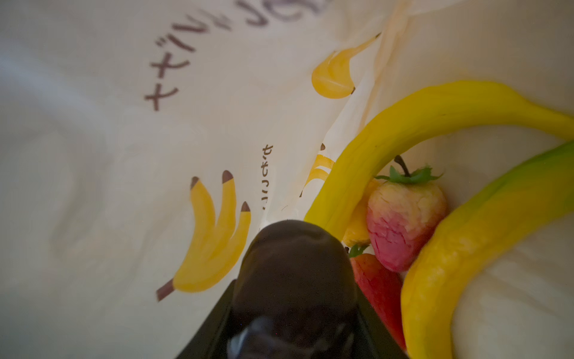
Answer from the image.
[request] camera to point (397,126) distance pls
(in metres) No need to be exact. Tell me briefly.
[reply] Approximately 0.14 m.
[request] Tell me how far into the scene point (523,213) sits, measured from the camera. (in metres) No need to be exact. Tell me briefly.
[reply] Around 0.09 m.
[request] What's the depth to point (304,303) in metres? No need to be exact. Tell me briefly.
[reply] Approximately 0.07 m.
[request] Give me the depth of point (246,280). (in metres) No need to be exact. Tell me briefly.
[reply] 0.07 m, roughly.
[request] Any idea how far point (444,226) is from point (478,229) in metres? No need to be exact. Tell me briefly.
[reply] Approximately 0.02 m.
